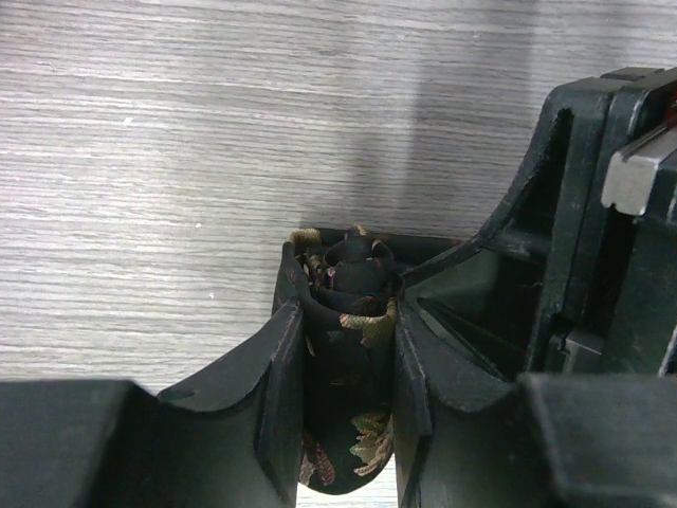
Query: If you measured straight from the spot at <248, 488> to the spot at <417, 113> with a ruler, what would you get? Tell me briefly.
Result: 14 centimeters
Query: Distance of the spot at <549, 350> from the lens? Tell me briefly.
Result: About 10 centimeters.
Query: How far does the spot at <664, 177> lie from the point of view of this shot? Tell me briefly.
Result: Somewhere near 7 centimeters.
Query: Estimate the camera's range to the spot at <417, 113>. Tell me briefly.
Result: 17 centimeters from the camera.
